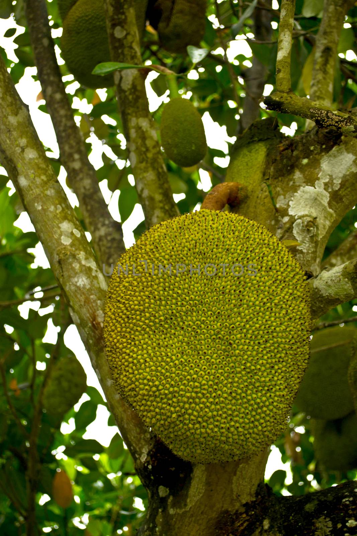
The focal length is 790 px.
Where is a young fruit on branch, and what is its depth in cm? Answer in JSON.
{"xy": [182, 133], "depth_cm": 157.1}
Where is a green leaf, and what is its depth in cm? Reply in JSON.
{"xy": [113, 67], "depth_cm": 139.9}
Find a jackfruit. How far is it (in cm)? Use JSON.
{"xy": [208, 334], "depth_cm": 114.8}
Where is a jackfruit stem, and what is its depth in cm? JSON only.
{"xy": [225, 196], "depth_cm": 140.7}
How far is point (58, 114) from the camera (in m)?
1.694
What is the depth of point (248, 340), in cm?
114.4
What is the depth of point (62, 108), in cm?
169.5
